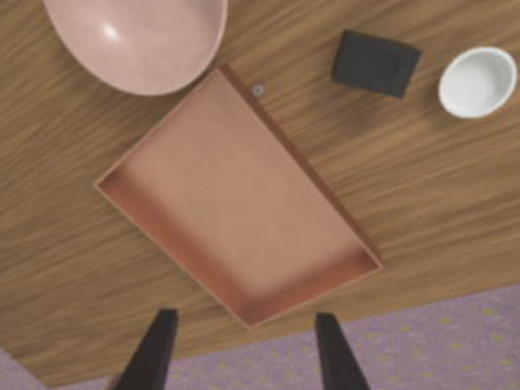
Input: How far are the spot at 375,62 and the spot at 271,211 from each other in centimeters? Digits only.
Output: 22.4
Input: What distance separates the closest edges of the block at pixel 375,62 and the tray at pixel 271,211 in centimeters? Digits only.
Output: 8.1
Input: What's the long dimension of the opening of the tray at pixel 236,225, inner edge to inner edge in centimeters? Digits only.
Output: 30.1
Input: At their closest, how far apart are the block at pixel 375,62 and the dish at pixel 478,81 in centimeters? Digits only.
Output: 3.5
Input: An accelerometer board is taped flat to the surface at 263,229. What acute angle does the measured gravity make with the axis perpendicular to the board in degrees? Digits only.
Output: 0
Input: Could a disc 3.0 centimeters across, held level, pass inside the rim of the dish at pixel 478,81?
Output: yes
